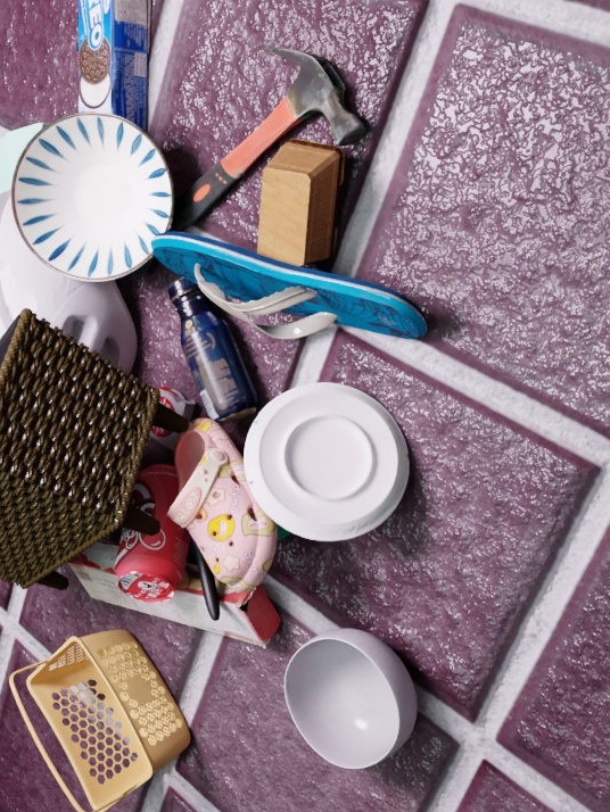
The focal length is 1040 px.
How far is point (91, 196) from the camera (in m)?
1.10
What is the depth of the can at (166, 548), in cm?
114.2
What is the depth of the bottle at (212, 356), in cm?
110.8
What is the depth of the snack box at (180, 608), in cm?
118.9
